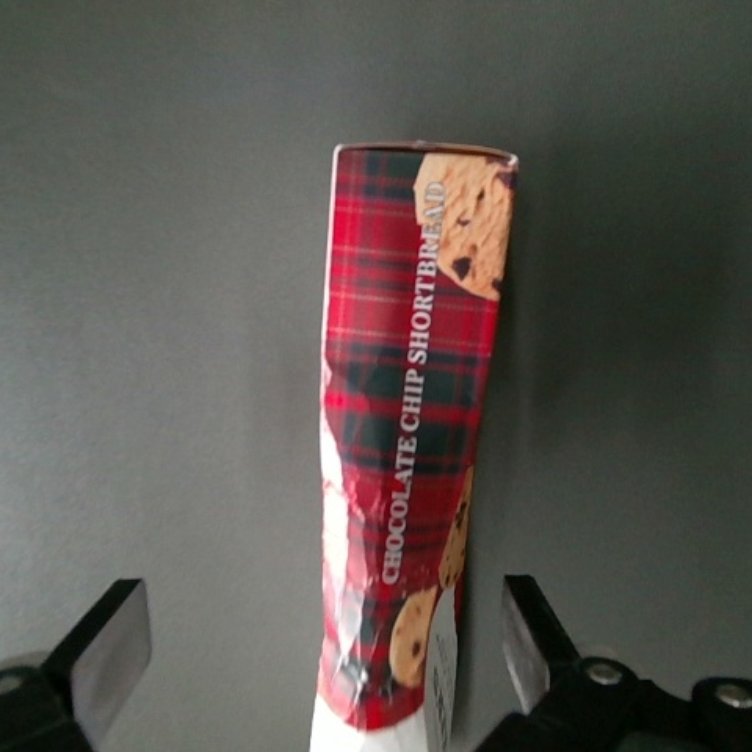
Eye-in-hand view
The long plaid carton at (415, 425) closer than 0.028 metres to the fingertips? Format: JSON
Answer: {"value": false}
